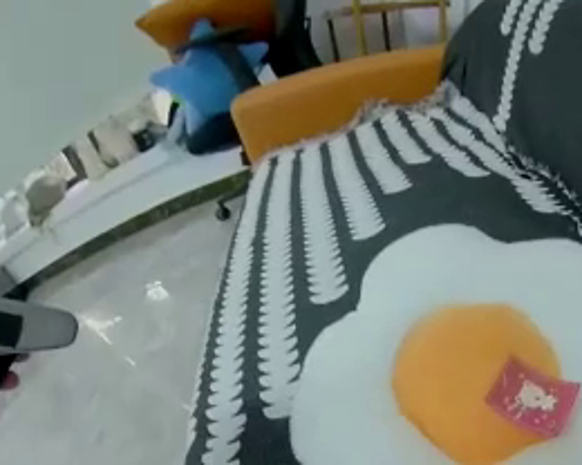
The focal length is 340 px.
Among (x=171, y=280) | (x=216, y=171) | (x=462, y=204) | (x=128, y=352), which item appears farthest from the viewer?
(x=216, y=171)

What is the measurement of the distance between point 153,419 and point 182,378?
136 mm

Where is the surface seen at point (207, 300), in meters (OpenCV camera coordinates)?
(-0.292, 0.222, 1.193)

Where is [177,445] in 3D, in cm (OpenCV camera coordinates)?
(-30.7, 48.6, 73.4)

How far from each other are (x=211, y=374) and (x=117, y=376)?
0.90m

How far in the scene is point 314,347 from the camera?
267 millimetres

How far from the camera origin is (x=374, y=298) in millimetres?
273

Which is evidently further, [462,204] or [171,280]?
[171,280]

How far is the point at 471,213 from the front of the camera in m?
0.41

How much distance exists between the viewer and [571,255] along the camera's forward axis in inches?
8.36

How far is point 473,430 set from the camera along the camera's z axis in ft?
0.47

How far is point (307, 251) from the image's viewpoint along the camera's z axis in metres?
0.47

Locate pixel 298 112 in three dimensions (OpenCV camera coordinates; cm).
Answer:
(1.1, -28.5, 85.6)

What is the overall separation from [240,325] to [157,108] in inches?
73.35

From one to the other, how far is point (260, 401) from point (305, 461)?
11.0 cm

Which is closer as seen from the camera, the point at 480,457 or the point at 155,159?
the point at 480,457

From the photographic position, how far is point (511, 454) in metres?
0.12

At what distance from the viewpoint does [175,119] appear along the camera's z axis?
1790 mm

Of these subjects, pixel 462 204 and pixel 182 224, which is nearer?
pixel 462 204

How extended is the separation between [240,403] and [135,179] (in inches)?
72.85

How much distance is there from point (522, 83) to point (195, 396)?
2.248 ft

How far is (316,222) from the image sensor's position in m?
0.52

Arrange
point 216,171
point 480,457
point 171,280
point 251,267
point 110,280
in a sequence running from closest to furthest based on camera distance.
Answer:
1. point 480,457
2. point 251,267
3. point 171,280
4. point 110,280
5. point 216,171
